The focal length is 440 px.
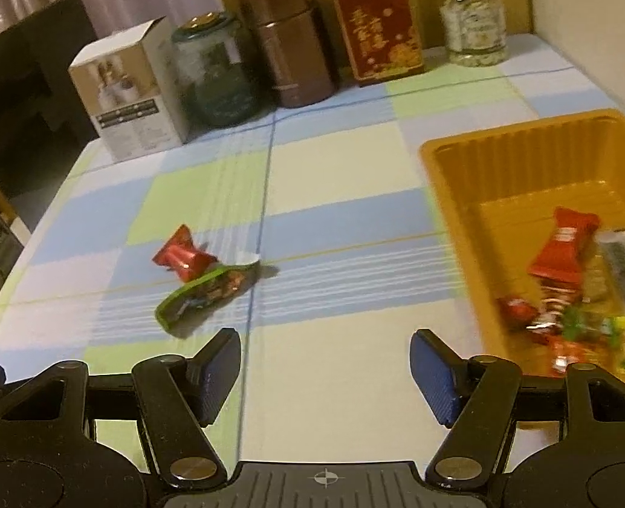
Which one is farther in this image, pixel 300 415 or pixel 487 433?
pixel 300 415

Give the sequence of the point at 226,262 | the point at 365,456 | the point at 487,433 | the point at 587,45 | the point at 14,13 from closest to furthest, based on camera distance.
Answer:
the point at 487,433, the point at 365,456, the point at 226,262, the point at 587,45, the point at 14,13

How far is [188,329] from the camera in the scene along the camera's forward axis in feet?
1.311

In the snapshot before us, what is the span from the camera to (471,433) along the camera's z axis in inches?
2.63

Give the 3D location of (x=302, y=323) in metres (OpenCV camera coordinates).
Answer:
(-0.008, 0.058, 0.372)

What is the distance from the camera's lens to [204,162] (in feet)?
1.996

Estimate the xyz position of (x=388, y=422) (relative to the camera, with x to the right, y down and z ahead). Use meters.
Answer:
(0.051, 0.115, 0.290)

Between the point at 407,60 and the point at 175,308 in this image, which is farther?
the point at 407,60

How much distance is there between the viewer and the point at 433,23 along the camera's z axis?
0.652 metres

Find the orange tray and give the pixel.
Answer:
(454,199)

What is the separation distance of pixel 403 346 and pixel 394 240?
115mm

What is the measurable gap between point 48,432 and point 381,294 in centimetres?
32.6

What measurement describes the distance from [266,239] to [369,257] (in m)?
0.115

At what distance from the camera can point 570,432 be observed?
6.2 cm

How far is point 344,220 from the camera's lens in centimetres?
45.0

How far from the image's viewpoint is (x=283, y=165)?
55.2cm

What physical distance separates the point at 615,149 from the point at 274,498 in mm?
439

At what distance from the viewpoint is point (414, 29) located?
0.579 metres
